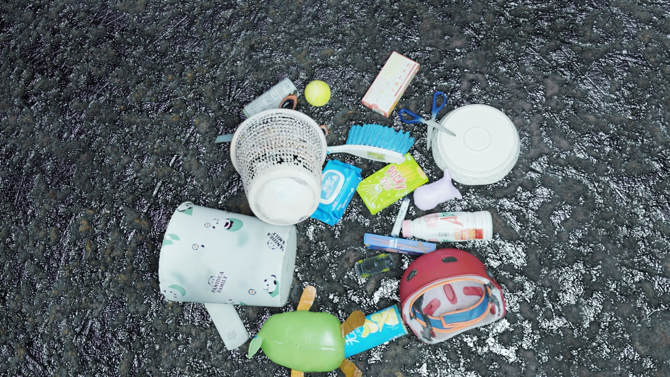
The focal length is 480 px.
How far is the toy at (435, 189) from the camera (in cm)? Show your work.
Edge pixels: (414, 203), (452, 184)
Physical span parallel to the image plane ~ 10.0 cm
Span in the image = sqrt((452 - 414)**2 + (203 - 184)**2) = 42 px
Depth = focal length * physical span / span in the image = 480 * 10.0 / 42 = 114.3 cm
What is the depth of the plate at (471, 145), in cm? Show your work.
Edge pixels: (431, 144), (520, 144)
Physical span parallel to the image plane ~ 21.0 cm
Span in the image = 520 - 431 = 89 px
Depth = focal length * physical span / span in the image = 480 * 21.0 / 89 = 113.3 cm
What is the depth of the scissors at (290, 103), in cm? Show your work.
Edge pixels: (242, 109), (329, 131)
Physical span parallel to the image plane ~ 22.6 cm
Span in the image = sqrt((329 - 242)**2 + (131 - 109)**2) = 90 px
Depth = focal length * physical span / span in the image = 480 * 22.6 / 90 = 120.5 cm
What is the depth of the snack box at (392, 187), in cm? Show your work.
Edge pixels: (363, 201), (419, 166)
Physical span parallel to the image plane ~ 15.9 cm
Span in the image = sqrt((419 - 363)**2 + (201 - 166)**2) = 66 px
Depth = focal length * physical span / span in the image = 480 * 15.9 / 66 = 115.6 cm
